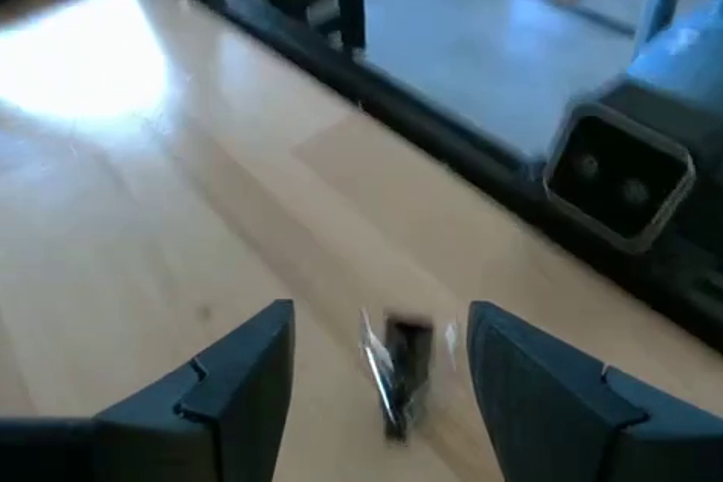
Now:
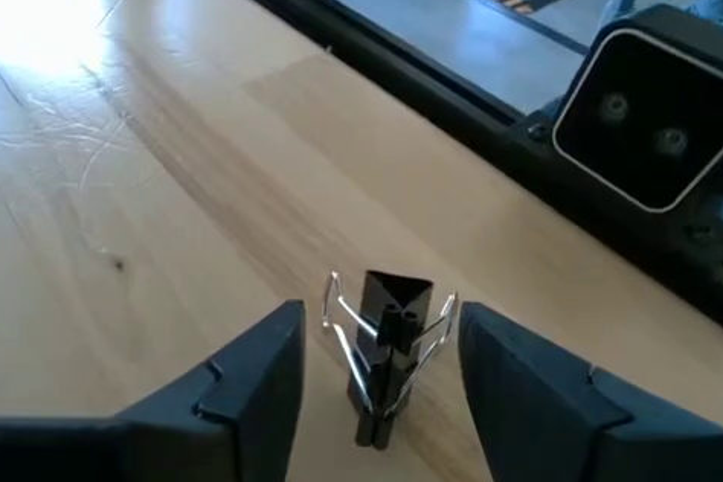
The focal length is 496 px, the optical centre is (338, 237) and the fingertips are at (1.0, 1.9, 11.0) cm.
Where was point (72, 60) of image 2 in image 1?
[151, 137]
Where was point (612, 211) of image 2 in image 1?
[604, 243]
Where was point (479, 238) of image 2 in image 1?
[488, 274]
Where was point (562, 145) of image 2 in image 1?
[555, 192]
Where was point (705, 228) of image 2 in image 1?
[675, 254]
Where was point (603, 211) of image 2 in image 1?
[594, 244]
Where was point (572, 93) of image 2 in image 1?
[558, 154]
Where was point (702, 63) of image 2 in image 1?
[648, 136]
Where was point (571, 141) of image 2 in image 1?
[560, 190]
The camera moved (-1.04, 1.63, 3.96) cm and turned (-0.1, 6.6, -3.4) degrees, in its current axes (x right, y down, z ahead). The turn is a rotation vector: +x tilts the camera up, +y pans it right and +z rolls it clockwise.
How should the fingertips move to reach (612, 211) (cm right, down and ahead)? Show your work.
Match in image 1: (604, 243)
Lens distortion: small
Corrected for the turn = (604, 243) rotated by (0.1, -6.6, 3.4) degrees = (534, 255)
Shift in x = 534 − 612 = -78 px
Pixels from centre = 534 − 338 = 196 px
Depth = (focal length × move right − pixels from centre × move ahead) ÷ shift = (496 × (-1.04) − 196 × 3.96) ÷ (-78) = (-515.84 − 776.16) ÷ (-78) = -1292 ÷ (-78) = 16.6 cm
Right of the camera = (x − centre x) × depth ÷ focal length = (612 − 338) × 16.6 ÷ 496 = 9.2 cm
Down from the camera = (y − centre y) × depth ÷ focal length = (211 − 237) × 16.6 ÷ 496 = -0.9 cm
Offset = (right, down, depth) − fingertips = (9.2, -0.9, 16.6) − (1.0, 1.9, 11.0) = (8.2, -2.8, 5.6) cm
Between the fingers? no
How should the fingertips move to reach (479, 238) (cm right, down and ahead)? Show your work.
Match in image 1: (488, 274)
Lens distortion: small
Corrected for the turn = (488, 274) rotated by (0.1, -6.6, 3.4) degrees = (425, 279)
Shift in x = 425 − 479 = -54 px
Pixels from centre = 425 − 338 = 87 px
Depth = (focal length × move right − pixels from centre × move ahead) ÷ shift = (496 × (-1.04) − 87 × 3.96) ÷ (-54) = (-515.84 − 344.52) ÷ (-54) = -860.36 ÷ (-54) = 15.9 cm
Right of the camera = (x − centre x) × depth ÷ focal length = (479 − 338) × 15.9 ÷ 496 = 4.5 cm
Down from the camera = (y − centre y) × depth ÷ focal length = (238 − 237) × 15.9 ÷ 496 = 0.0 cm
Offset = (right, down, depth) − fingertips = (4.5, 0.0, 15.9) − (1.0, 1.9, 11.0) = (3.5, -1.9, 4.9) cm
Between the fingers? no
